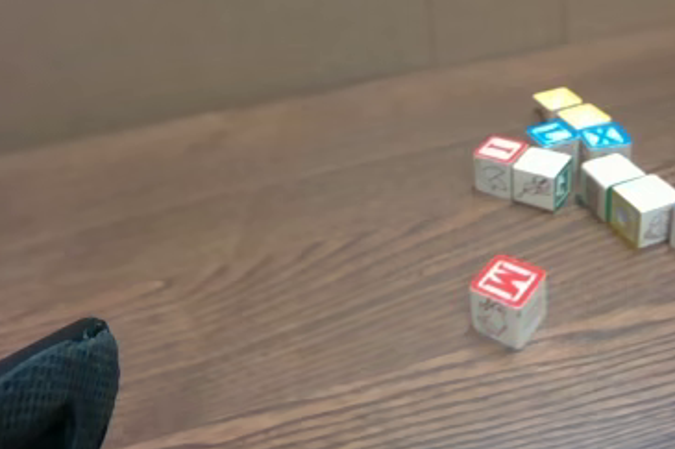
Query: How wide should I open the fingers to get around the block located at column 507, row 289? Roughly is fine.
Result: About 4 cm, judging by the image.
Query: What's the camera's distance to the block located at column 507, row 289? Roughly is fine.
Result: Close to 30 cm.
